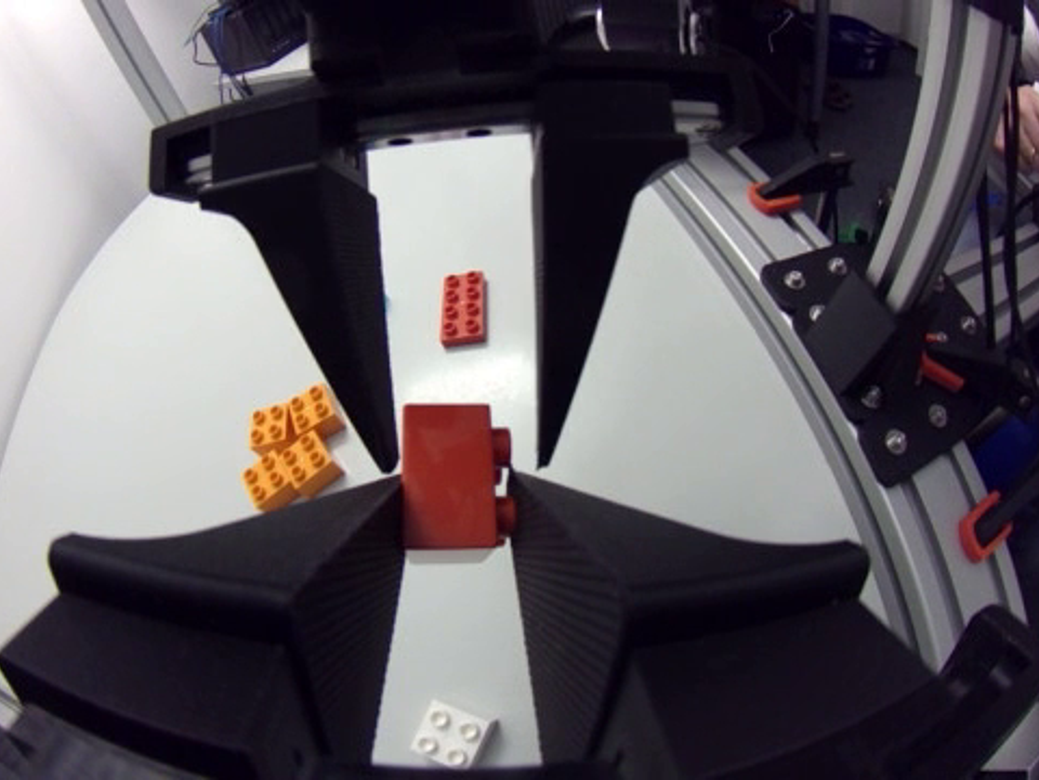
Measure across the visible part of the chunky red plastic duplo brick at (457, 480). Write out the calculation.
Physical size ~ 3.6 cm
Edges: (457, 404), (457, 549)
Apparent size = 549 - 404 = 145 px
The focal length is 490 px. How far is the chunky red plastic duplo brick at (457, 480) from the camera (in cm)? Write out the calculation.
Depth = focal length * physical size / apparent size = 490 * 3.6 / 145 = 12.2 cm
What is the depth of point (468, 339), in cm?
34.3
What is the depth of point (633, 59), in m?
0.093
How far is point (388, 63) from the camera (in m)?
0.089
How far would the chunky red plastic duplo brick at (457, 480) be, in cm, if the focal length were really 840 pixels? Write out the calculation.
Depth = focal length * physical size / apparent size = 840 * 3.6 / 145 = 20.9 cm
